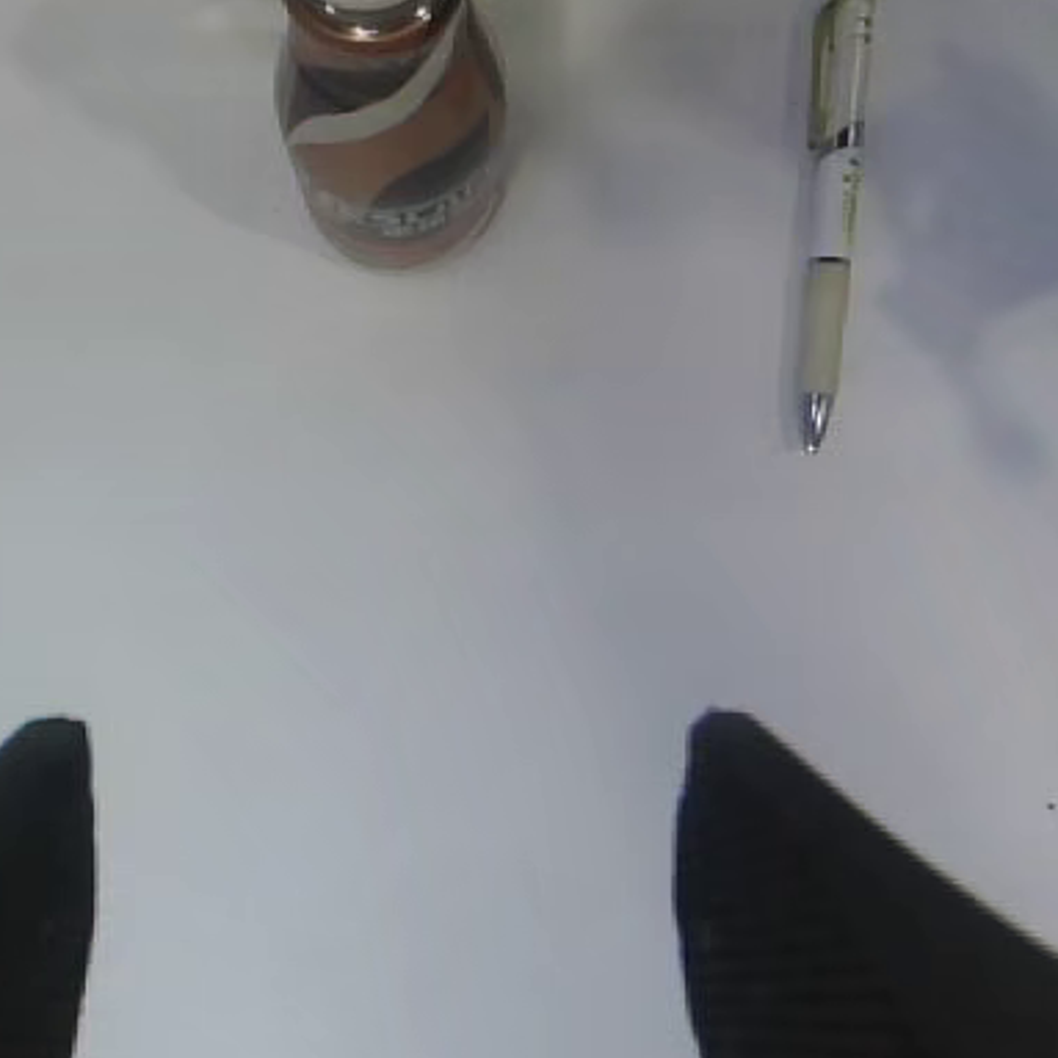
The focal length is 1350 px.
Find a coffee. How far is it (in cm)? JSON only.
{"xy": [385, 117], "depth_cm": 29.9}
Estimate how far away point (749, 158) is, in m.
0.400
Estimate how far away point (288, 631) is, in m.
0.389
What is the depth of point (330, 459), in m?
0.395
